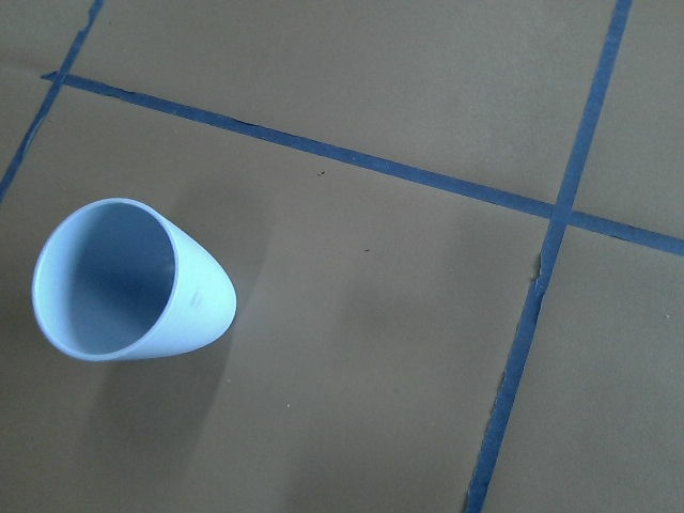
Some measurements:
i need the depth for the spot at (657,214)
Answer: ~30.1 cm
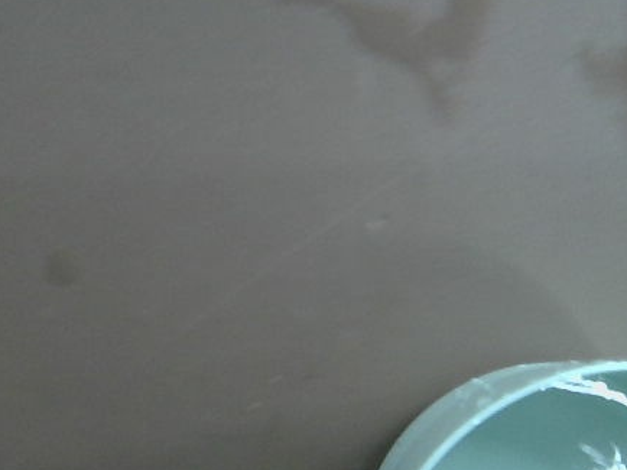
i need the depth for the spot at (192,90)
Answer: ~17.1 cm
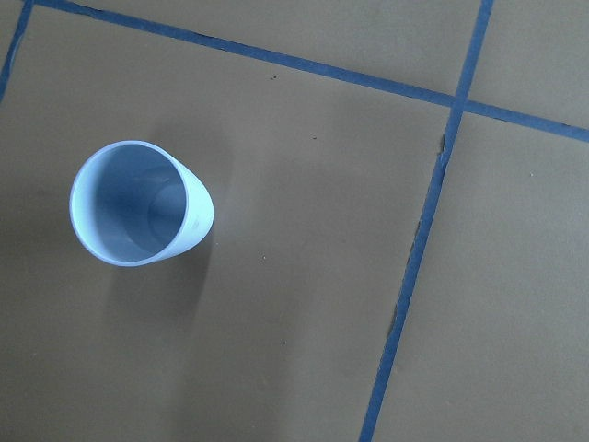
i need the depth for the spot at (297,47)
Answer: ~37.0 cm
